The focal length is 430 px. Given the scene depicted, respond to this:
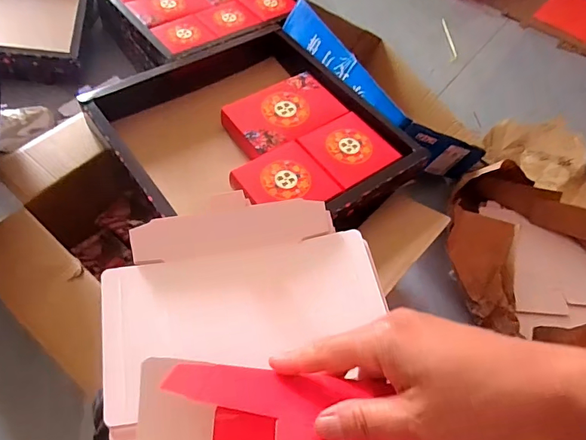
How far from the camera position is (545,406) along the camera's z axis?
0.195 m

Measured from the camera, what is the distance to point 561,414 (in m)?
0.194

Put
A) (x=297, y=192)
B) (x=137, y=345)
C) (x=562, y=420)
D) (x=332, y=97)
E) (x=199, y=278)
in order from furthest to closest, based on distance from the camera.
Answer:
(x=332, y=97) → (x=297, y=192) → (x=199, y=278) → (x=137, y=345) → (x=562, y=420)

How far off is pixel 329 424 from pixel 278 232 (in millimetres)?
207

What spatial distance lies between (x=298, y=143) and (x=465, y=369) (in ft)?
1.892

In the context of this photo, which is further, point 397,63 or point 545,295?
point 397,63

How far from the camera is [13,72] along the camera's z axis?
44.85 inches

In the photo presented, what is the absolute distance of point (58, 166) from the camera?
0.728 metres

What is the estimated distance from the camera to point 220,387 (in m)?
0.260

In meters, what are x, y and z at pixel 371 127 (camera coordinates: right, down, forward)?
(0.138, -0.165, 0.784)

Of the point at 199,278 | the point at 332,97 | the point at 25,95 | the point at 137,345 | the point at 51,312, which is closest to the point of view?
the point at 137,345

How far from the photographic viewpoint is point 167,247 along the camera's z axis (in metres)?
0.387

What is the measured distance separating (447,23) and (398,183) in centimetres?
101.7

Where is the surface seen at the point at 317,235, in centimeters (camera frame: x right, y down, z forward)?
(2.2, 1.5, 41.2)

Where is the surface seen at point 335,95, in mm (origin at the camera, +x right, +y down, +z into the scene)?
(78, -232, 820)

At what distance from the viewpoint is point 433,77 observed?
1.310 m

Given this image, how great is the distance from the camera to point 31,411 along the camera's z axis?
68.7 centimetres

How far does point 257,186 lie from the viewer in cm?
67.8

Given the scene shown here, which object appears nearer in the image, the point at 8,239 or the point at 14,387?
the point at 8,239

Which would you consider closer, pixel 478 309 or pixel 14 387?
pixel 14 387

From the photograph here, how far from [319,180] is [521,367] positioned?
521 mm

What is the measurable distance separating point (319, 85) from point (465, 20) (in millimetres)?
918

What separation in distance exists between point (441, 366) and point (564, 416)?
5.2cm
